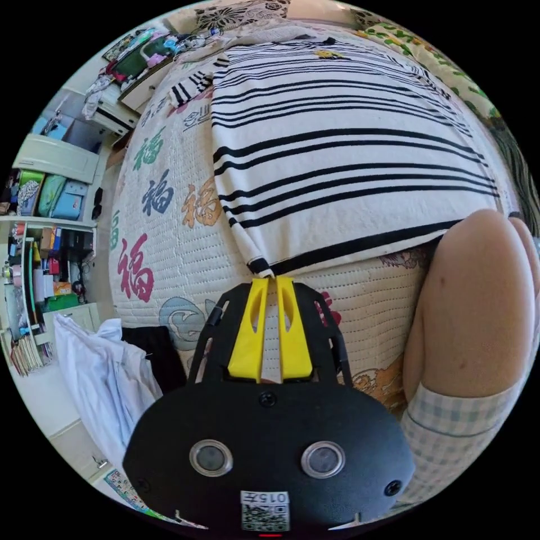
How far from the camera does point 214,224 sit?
0.173 m

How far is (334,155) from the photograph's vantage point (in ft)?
0.467

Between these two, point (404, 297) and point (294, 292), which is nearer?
point (294, 292)

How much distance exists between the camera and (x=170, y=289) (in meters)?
0.196

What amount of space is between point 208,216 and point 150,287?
15.0cm

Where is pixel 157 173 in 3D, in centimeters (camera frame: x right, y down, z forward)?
(-19.8, -17.6, 19.5)

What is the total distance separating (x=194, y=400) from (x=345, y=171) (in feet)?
0.724

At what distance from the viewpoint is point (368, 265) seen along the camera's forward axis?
15.2 cm

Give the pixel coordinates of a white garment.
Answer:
(101, 365)

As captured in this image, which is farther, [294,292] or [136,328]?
[136,328]

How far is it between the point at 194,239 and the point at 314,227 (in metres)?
0.142

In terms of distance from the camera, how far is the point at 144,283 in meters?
0.205

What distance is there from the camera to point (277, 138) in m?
0.150

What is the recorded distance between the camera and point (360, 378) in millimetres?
162

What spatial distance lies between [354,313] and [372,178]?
0.156m

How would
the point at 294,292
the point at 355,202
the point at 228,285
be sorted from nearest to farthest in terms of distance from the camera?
the point at 294,292 → the point at 355,202 → the point at 228,285

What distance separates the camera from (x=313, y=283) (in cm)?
16.2

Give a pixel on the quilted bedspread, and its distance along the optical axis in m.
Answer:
[168, 248], 0.191 m

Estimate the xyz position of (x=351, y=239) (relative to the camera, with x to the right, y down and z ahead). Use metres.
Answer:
(0.082, -0.036, 0.147)
